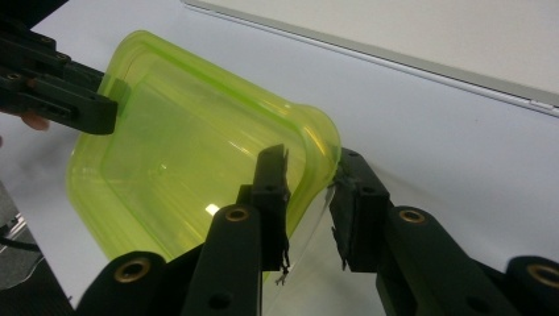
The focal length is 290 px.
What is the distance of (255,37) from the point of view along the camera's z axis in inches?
10.35

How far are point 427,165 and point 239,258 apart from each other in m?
0.141

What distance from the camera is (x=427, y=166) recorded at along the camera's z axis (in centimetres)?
16.2

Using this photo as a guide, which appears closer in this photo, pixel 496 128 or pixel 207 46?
pixel 496 128

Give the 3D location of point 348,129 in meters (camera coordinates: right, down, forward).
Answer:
(0.046, -0.018, 0.188)

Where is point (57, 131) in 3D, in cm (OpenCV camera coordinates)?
(-21.5, -2.6, 27.6)

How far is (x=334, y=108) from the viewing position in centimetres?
19.9

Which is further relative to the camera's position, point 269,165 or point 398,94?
point 398,94

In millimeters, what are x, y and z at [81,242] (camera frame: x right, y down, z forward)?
(-142, 62, 205)

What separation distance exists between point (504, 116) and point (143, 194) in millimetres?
228

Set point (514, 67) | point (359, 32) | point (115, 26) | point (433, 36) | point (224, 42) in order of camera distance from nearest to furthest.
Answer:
point (514, 67)
point (433, 36)
point (359, 32)
point (224, 42)
point (115, 26)

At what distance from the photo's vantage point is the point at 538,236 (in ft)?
0.434

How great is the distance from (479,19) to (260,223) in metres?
0.206

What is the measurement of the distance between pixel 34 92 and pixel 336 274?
0.632 ft

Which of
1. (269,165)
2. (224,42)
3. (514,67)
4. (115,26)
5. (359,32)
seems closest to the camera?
(269,165)

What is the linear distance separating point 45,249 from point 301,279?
19.3cm

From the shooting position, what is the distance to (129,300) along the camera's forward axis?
49mm

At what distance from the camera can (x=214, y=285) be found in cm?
5.0

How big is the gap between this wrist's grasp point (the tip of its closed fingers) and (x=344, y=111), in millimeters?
99

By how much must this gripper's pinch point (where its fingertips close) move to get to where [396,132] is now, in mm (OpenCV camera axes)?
(64, -22, 65)

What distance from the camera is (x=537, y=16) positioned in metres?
0.173

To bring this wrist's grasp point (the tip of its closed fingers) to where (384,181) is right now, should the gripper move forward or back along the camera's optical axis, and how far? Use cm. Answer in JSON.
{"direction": "forward", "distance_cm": 5.2}

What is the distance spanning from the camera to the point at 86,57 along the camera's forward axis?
1.096ft

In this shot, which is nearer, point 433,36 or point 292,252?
point 292,252

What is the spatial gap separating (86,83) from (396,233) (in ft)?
0.664

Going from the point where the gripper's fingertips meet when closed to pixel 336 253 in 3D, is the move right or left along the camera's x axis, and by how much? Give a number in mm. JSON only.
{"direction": "right", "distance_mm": 22}

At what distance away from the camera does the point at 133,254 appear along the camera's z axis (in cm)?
5.9
